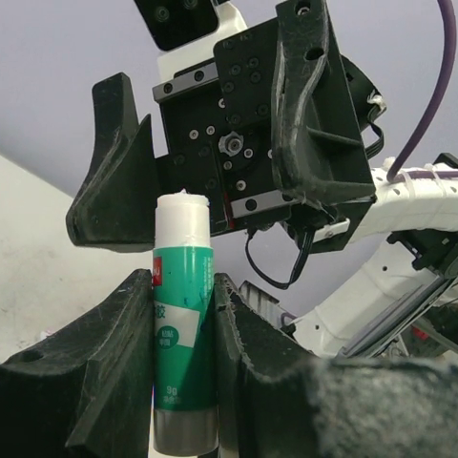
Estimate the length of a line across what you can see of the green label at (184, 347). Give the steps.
Actual size ≈ 4.6 cm
Opposite edges: (184, 247), (185, 410)
Size in pixels = √((185 - 184)² + (410 - 247)²) = 163 px
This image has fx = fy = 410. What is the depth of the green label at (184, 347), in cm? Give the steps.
Distance from the camera = focal length × actual size / size in pixels = 410 × 4.6 / 163 = 11.6 cm
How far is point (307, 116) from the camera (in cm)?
17.5
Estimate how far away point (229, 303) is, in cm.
10.9
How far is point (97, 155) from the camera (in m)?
0.194
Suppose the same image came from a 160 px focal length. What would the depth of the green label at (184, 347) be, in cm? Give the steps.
Distance from the camera = focal length × actual size / size in pixels = 160 × 4.6 / 163 = 4.5 cm
